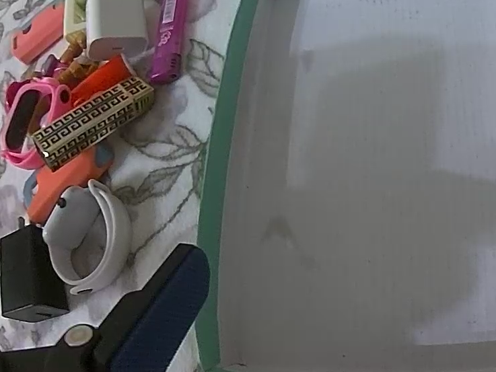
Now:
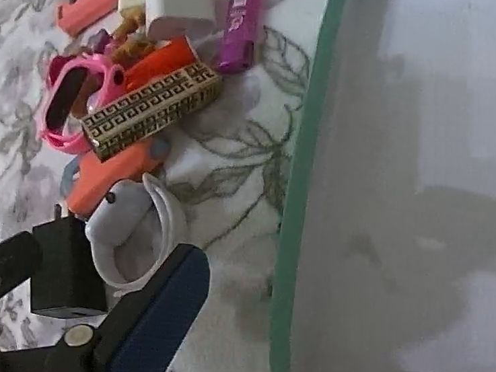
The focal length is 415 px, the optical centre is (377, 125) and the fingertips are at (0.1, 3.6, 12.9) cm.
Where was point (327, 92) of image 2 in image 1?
[240, 93]
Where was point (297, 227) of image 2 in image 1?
[217, 215]
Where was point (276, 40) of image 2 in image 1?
[201, 50]
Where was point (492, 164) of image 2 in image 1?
[399, 143]
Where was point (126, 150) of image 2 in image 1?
[73, 159]
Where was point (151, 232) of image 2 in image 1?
[101, 233]
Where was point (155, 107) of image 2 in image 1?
[95, 119]
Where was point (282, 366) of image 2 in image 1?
[210, 343]
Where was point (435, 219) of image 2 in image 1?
[345, 198]
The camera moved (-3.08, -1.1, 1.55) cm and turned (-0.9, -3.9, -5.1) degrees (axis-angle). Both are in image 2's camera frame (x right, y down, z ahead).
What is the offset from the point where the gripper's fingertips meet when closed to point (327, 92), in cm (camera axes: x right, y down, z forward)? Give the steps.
Match in image 1: (240, 93)
Lens distortion: too large to triangulate
Depth by eye: about 19.9 cm
Right of the camera = (x - centre x) * depth / focal length = (327 - 377) * 19.9 / 415 = -2.4 cm
Down from the camera = (y - centre y) * depth / focal length = (92 - 125) * 19.9 / 415 = -1.6 cm
Offset = (right, down, depth) - fingertips = (-2.4, -1.6, 19.9) - (0.1, 3.6, 12.9) = (-2.5, -5.2, 7.0) cm
Between the fingers? no
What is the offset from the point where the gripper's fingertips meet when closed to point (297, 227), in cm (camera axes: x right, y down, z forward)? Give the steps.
Match in image 1: (217, 215)
Lens distortion: too large to triangulate
Depth by eye: about 16.3 cm
Right of the camera = (x - centre x) * depth / focal length = (297 - 377) * 16.3 / 415 = -3.1 cm
Down from the camera = (y - centre y) * depth / focal length = (227 - 125) * 16.3 / 415 = 4.0 cm
Offset = (right, down, depth) - fingertips = (-3.1, 4.0, 16.3) - (0.1, 3.6, 12.9) = (-3.2, 0.4, 3.4) cm
Between the fingers? no
